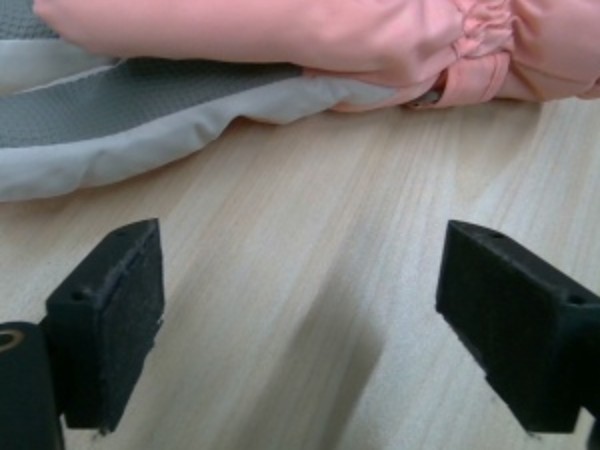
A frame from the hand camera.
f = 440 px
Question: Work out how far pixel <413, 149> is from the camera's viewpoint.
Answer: 149 mm

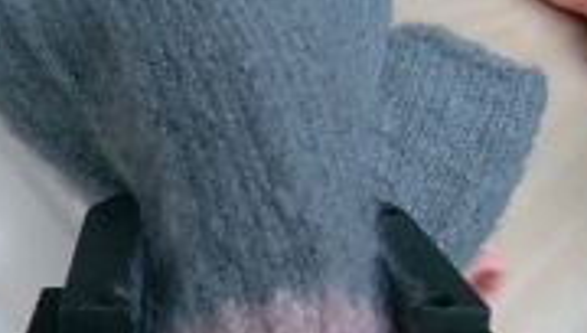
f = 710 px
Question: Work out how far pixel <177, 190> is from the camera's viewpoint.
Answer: 87 mm

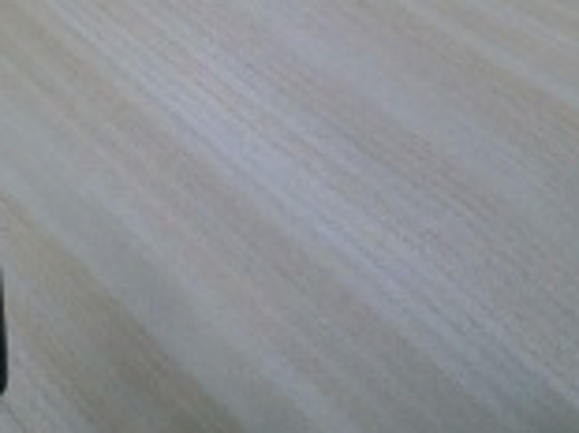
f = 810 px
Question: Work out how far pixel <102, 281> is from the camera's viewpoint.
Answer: 137 mm

